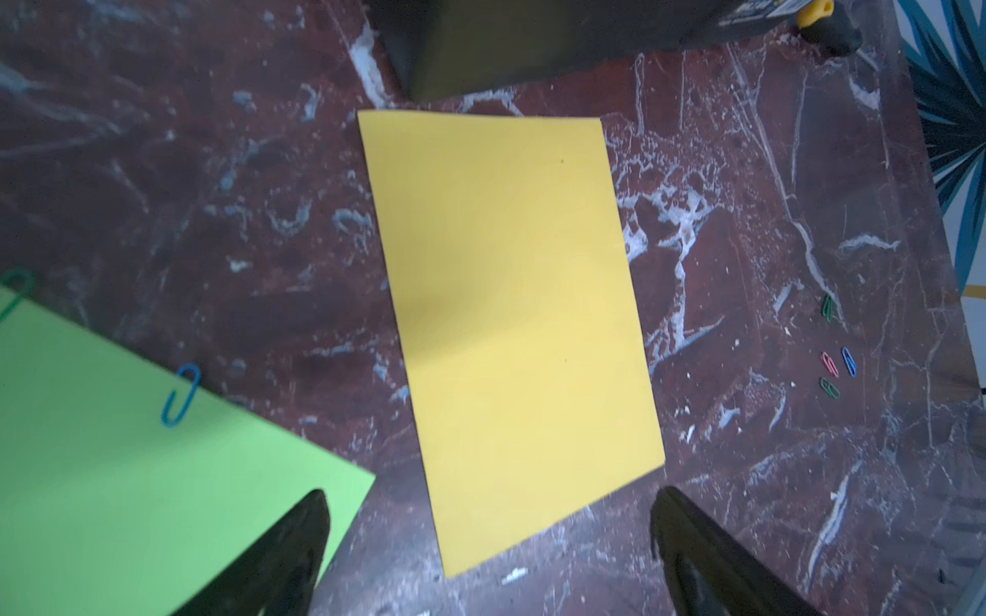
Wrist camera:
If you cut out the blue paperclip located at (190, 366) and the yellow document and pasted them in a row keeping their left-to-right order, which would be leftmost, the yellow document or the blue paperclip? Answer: The blue paperclip
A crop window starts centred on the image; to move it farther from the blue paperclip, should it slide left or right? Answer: Right
